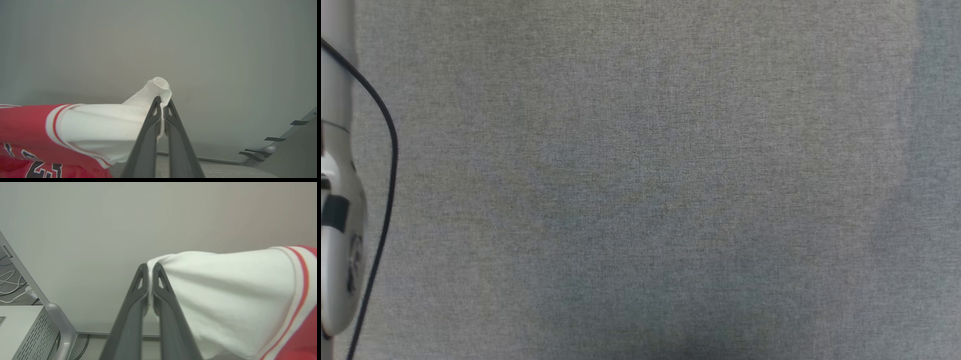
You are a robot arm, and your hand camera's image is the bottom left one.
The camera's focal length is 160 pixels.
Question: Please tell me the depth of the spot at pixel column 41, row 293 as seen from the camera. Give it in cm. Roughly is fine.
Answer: I'd estimate 42 cm.

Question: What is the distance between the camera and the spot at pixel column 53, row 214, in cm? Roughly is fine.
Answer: 27 cm.

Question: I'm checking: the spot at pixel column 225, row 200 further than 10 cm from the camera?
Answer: Yes.

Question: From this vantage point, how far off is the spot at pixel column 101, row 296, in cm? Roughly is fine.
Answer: It's roughly 42 cm from the lens.

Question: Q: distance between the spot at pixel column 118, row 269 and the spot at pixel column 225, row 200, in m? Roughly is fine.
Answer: About 0.25 m apart.

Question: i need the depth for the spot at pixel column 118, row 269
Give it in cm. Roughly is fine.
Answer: 36 cm or so.

